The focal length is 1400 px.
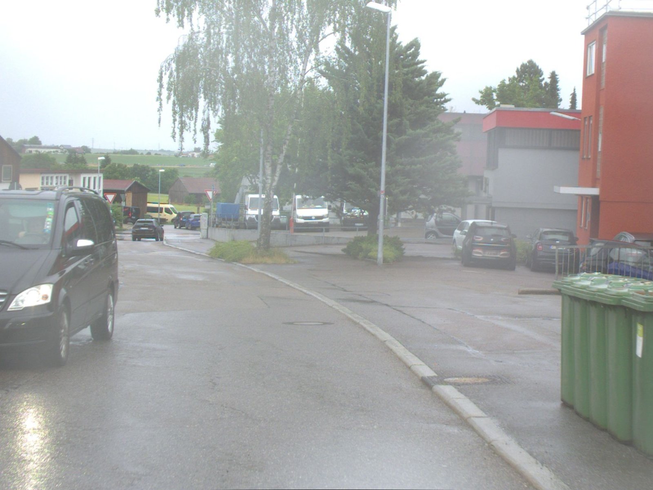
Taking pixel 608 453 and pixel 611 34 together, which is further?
pixel 611 34

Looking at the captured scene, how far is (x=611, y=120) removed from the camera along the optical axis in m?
55.5

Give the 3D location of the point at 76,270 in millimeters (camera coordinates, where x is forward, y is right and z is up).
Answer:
(14689, -2626, -262)

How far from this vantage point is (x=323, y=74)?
46931mm

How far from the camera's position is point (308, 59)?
5228 centimetres

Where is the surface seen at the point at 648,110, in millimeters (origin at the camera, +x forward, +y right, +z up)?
(52465, 12078, 5020)

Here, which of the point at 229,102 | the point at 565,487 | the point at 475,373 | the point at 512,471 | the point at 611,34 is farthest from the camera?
the point at 611,34

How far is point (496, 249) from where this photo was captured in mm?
47319

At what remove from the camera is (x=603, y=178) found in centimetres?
5624

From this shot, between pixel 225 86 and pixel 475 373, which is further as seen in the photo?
pixel 225 86

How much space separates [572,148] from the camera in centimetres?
6532

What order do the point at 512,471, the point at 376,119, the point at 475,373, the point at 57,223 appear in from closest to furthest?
the point at 512,471 < the point at 475,373 < the point at 57,223 < the point at 376,119

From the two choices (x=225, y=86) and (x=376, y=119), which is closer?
(x=225, y=86)

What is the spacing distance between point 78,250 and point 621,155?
133 feet

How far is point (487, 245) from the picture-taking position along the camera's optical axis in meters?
47.4

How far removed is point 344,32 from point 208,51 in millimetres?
5015

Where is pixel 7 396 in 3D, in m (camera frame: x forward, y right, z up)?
(12.12, -2.77, -1.30)

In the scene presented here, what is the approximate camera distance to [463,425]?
10.6 m

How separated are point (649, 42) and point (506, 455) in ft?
148

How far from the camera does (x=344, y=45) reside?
1965 inches

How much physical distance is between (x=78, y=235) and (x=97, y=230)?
20 centimetres

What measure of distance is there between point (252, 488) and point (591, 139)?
58985mm

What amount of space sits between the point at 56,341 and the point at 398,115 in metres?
31.4
